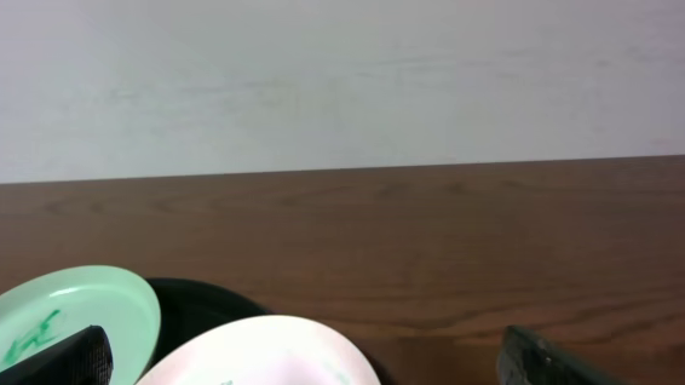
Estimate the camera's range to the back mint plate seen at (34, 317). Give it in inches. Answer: around 14.1 in
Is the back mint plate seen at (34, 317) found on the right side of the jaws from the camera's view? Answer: nope
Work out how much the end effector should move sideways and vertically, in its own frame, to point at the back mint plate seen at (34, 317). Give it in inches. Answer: left 9.6 in / down 6.4 in
